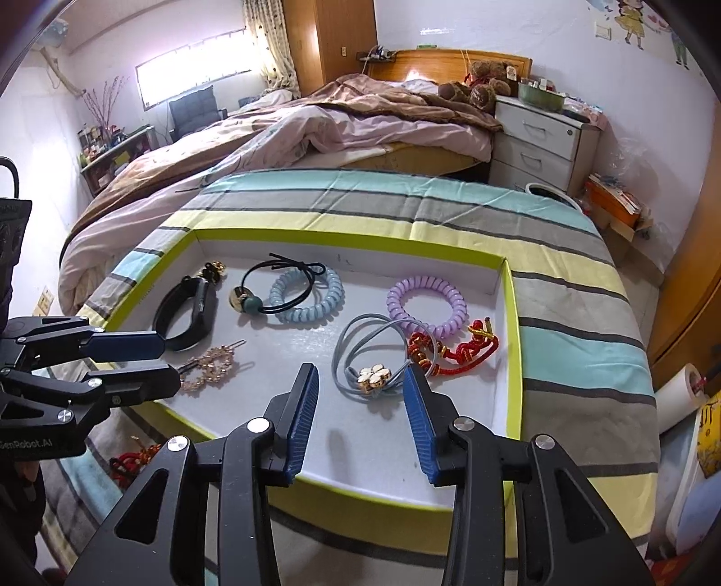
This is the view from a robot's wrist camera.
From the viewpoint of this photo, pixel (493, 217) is 253 millimeters away.
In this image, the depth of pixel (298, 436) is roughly 79 millimeters.
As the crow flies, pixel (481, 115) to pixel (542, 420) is 1236 millimeters.
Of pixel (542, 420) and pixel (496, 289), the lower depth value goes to pixel (542, 420).
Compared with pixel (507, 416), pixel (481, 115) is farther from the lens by 791 millimeters.
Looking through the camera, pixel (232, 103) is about 2005 millimeters away.
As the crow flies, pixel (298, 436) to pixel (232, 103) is 3041 millimeters.
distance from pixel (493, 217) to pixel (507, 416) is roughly 216 millimeters
